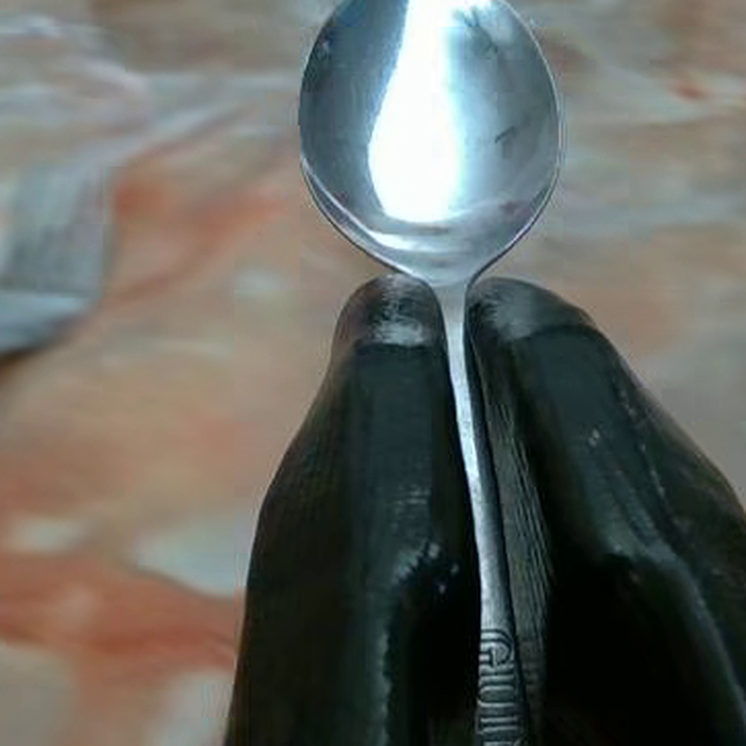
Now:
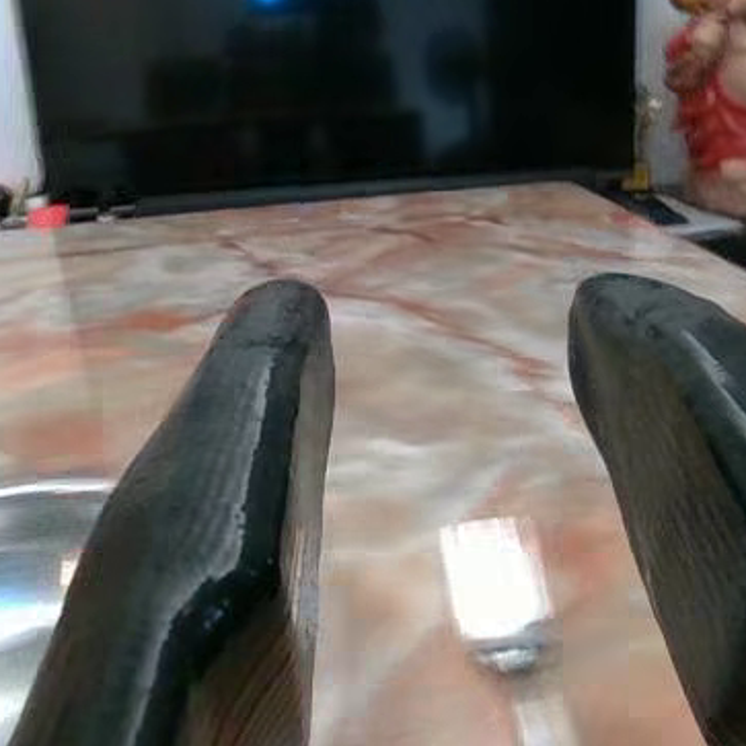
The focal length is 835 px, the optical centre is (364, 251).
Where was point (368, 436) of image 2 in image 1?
[93, 58]
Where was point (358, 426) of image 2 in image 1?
[93, 45]
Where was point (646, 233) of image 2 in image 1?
out of view
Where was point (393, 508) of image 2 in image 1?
[39, 142]
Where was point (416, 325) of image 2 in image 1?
out of view
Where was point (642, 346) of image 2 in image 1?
on the gripper
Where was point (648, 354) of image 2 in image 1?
on the gripper
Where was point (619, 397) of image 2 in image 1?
on the gripper
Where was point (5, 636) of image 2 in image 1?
out of view
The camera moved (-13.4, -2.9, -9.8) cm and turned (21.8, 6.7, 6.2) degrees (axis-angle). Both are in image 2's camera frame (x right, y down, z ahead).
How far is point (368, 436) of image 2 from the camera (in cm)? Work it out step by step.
Same point in image 1: (93, 58)
Lens distortion: small
Corrected for the turn = (93, 58) rotated by (-21.8, -6.7, -6.2) degrees = (-21, 416)
Disparity in x = -21 - 368 = -389 px
Pixels from centre = -21 - 364 = -385 px
Depth = (focal length * move right - pixels from centre * move ahead) / disparity = (835 * (-13.4) - (-385) * (-9.8)) / (-389) = (-11189 - 3773) / (-389) = -14962 / (-389) = 38.5 cm
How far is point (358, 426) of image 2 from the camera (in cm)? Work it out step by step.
Same point in image 1: (93, 45)
Lens distortion: small
Corrected for the turn = (93, 45) rotated by (-21.8, -6.7, -6.2) degrees = (-20, 402)
Disparity in x = -20 - 358 = -378 px
Pixels from centre = -20 - 364 = -384 px
Depth = (focal length * move right - pixels from centre * move ahead) / disparity = (835 * (-13.4) - (-384) * (-9.8)) / (-378) = (-11189 - 3763.2) / (-378) = -14952.2 / (-378) = 39.6 cm
